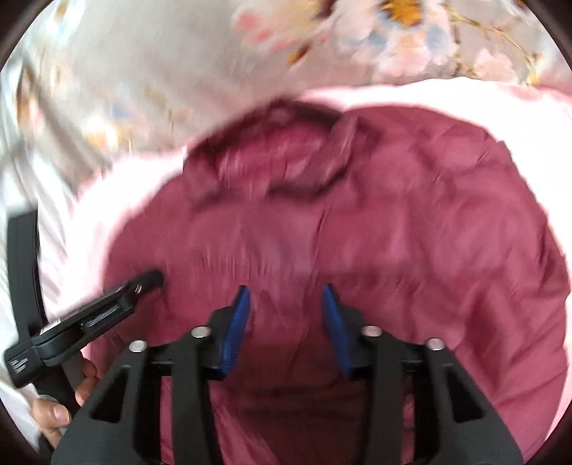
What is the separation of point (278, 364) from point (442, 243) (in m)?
0.120

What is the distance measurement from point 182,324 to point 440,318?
0.177m

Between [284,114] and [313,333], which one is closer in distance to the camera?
[313,333]

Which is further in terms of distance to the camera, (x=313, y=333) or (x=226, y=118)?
(x=226, y=118)

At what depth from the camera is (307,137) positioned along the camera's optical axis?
24.1 centimetres

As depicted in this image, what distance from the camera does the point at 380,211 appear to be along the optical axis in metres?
0.143

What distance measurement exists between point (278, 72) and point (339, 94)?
109 mm

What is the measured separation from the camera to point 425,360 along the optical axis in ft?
0.190

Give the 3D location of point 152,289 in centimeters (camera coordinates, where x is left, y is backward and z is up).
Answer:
(12.6, -17.5, -5.5)

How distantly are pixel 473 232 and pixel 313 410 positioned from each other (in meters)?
0.139

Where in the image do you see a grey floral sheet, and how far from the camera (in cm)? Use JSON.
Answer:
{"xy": [142, 71], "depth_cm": 26.6}

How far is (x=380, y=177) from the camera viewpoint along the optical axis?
0.512ft

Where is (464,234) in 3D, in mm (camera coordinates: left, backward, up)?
(-112, -104, -2)

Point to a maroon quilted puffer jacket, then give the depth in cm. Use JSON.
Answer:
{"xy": [411, 229], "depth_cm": 12.4}

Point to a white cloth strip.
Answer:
(21,171)

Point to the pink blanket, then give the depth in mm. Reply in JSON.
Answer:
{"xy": [429, 93], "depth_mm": 245}

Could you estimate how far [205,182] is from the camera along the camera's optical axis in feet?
0.848

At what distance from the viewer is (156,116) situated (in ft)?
1.246

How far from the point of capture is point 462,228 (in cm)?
10.6

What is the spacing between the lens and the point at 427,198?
0.421 ft

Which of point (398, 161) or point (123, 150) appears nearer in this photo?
point (398, 161)
